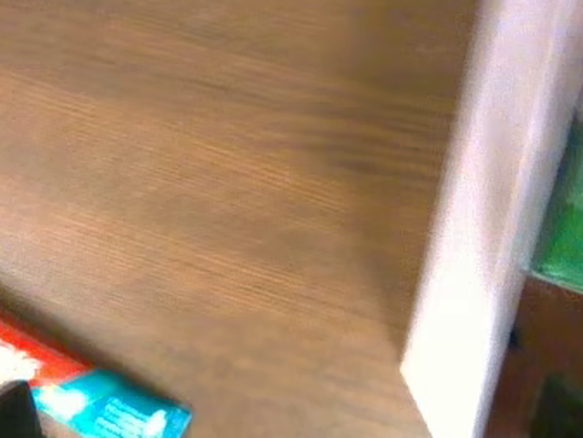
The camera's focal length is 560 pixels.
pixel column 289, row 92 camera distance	248 millimetres
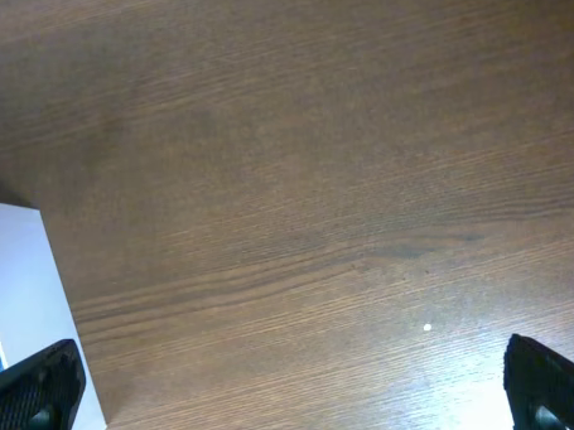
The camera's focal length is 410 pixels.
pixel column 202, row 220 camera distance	341 millimetres
